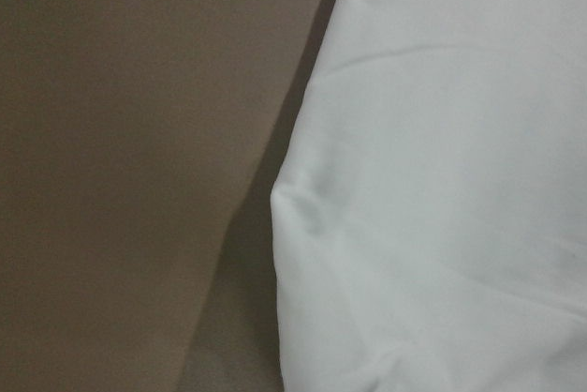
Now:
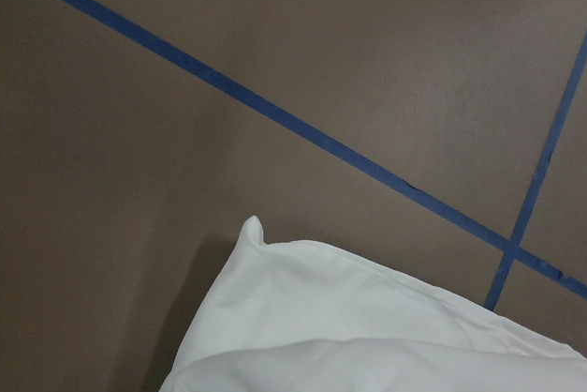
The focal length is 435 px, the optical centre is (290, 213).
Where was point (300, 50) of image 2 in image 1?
out of view
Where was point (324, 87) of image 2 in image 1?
out of view
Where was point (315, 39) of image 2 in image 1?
out of view
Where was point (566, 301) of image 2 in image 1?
out of view
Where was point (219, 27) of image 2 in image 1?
out of view
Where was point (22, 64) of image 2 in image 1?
out of view
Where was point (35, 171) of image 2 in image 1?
out of view
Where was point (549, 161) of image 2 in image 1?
out of view
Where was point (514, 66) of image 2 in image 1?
out of view
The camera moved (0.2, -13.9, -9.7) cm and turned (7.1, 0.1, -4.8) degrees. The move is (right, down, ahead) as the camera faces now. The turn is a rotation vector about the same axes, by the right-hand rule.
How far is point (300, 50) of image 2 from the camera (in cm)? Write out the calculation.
In image 1: out of view, so can't triangulate
Depth ≈ 29.5 cm
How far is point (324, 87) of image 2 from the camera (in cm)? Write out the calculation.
In image 1: out of view, so can't triangulate
Depth ≈ 29.8 cm
